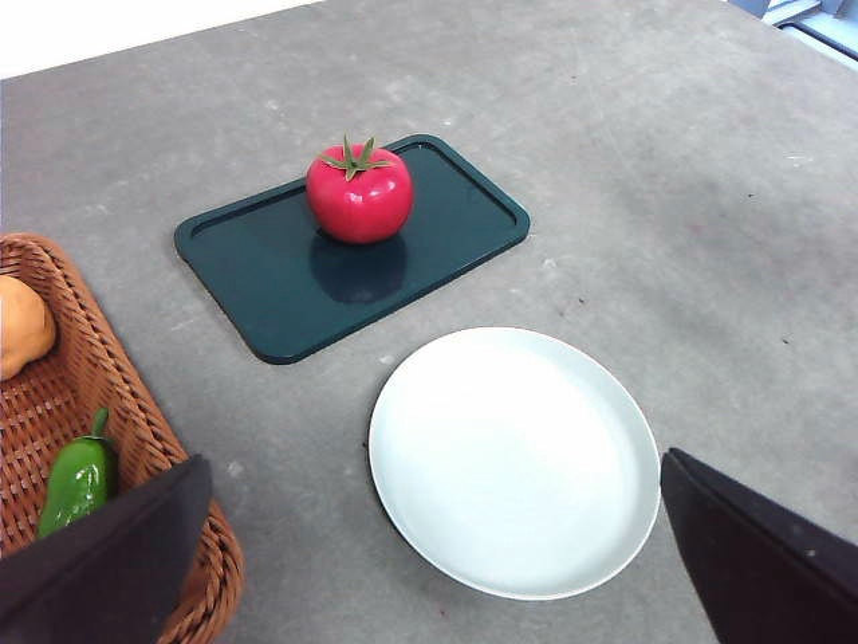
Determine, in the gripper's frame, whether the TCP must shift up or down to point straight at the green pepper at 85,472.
In the gripper's frame, the vertical direction toward the green pepper at 85,472 is down.
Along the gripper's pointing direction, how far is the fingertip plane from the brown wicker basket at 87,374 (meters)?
The fingertips would draw even with the brown wicker basket at 87,374 after a forward move of 0.223 m.
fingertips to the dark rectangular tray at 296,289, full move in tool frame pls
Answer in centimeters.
In the gripper's frame, the offset from the fingertips to the dark rectangular tray at 296,289 is 11.0 cm to the left, 6.9 cm down and 34.2 cm forward.
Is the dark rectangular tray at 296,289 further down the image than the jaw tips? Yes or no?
No.
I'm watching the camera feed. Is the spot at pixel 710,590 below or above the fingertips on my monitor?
In the photo, the spot at pixel 710,590 is below the fingertips.
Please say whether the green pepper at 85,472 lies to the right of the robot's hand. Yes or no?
No
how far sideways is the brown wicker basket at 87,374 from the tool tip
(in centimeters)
Lining my fingers up with the brown wicker basket at 87,374 takes a sideways move of 20.8 cm to the left.
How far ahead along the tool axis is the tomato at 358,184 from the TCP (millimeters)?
The remaining forward travel before the fingers are even with the tomato at 358,184 is 369 mm.
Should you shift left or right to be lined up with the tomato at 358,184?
Relative to the end effector, the tomato at 358,184 falls on the left.
